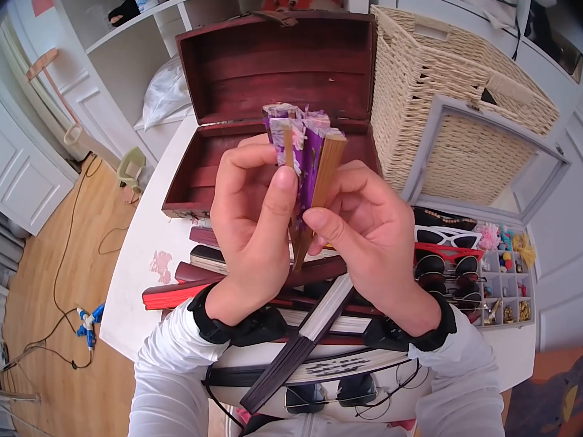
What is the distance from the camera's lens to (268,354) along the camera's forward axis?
0.31 metres

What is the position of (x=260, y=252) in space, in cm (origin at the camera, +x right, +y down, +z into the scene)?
(-1.9, 2.1, 14.5)

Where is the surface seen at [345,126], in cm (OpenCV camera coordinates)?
(10.7, -18.5, 44.0)

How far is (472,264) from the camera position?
0.30 metres

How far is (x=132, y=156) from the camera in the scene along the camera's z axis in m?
1.20

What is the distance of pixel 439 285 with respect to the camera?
28.8 centimetres

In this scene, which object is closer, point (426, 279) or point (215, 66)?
point (426, 279)

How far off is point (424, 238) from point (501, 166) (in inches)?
8.24

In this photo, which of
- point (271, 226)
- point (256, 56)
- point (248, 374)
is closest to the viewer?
point (271, 226)

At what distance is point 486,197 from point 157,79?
0.96 m

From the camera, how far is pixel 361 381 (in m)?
0.26

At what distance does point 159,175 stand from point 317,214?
48.7cm

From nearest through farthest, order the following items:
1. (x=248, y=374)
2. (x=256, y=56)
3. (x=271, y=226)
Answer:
1. (x=271, y=226)
2. (x=248, y=374)
3. (x=256, y=56)

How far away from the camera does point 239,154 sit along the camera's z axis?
137 millimetres

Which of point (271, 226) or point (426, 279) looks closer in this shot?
point (271, 226)

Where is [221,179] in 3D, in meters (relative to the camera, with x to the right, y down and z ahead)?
(-0.043, -0.025, 0.140)

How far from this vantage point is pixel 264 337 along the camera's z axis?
0.23 m

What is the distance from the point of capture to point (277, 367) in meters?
0.25

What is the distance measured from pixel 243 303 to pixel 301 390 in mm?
196

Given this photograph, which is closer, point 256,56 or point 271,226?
point 271,226

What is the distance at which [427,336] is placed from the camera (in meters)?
0.18

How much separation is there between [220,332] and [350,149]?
42.5cm

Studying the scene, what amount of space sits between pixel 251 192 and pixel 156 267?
1.080 feet
